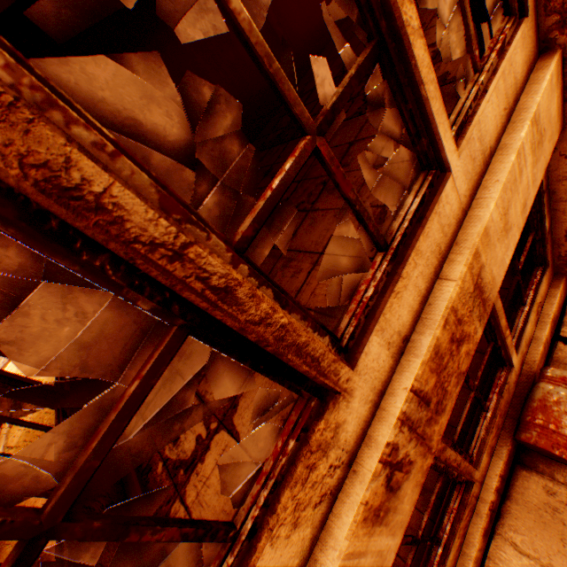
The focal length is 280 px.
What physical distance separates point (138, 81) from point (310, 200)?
6616 mm

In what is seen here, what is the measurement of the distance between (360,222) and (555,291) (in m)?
4.30

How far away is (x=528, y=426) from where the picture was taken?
321cm

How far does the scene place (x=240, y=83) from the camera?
8547 mm

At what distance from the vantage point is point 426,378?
1553mm

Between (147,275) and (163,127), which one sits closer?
(147,275)

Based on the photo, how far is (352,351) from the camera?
53.6 inches

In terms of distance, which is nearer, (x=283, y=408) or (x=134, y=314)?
(x=283, y=408)

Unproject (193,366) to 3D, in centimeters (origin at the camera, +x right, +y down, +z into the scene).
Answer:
(-92, 85, 291)

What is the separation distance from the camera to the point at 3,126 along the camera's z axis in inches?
20.2

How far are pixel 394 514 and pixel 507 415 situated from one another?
296 cm

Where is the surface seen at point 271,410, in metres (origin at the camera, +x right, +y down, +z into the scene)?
(-0.08, 0.90, 2.01)

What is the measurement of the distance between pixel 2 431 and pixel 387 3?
2910cm

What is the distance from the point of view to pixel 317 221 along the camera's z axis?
2992mm

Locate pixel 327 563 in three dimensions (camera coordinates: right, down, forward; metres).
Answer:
(0.20, 1.27, 1.28)

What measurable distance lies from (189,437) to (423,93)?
282cm

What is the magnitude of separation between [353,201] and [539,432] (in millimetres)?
3697

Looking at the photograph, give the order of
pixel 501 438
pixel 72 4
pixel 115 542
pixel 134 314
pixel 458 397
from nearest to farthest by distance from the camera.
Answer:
1. pixel 115 542
2. pixel 72 4
3. pixel 501 438
4. pixel 458 397
5. pixel 134 314

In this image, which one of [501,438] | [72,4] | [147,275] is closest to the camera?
[147,275]

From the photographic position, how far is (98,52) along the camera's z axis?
4.25 metres

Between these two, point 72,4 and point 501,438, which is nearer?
point 72,4

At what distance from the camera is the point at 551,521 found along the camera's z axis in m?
3.09

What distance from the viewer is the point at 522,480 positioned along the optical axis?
3.38m
